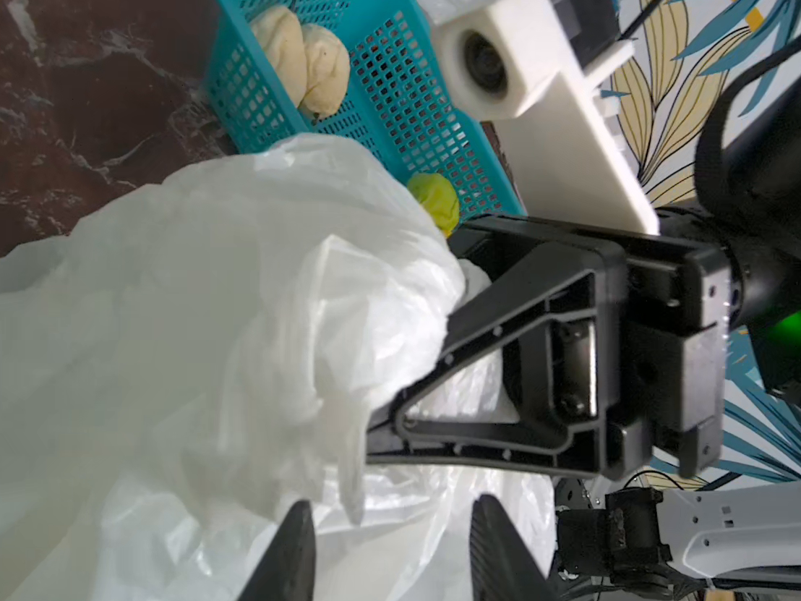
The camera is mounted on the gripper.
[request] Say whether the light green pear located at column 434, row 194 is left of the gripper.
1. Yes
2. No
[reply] 2
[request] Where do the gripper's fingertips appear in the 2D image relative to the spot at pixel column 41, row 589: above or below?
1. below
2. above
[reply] 2
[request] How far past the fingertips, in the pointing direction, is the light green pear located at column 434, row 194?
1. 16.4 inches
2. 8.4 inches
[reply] 1
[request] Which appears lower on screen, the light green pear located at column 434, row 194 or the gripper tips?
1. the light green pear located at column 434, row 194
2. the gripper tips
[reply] 2
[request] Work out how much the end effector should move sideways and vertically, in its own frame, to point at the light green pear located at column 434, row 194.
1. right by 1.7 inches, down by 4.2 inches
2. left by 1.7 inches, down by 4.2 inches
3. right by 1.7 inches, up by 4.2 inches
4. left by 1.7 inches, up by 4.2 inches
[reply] 1
